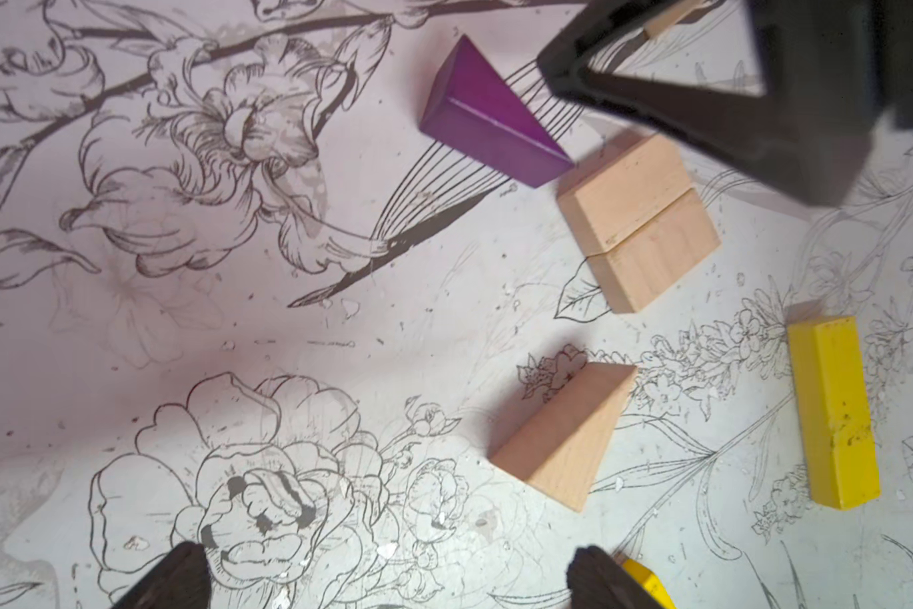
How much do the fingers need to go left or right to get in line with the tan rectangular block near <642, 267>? 4.4 inches to the right
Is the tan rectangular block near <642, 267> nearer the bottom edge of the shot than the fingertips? no
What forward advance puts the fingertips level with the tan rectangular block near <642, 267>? around 5.0 inches
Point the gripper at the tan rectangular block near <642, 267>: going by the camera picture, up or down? up
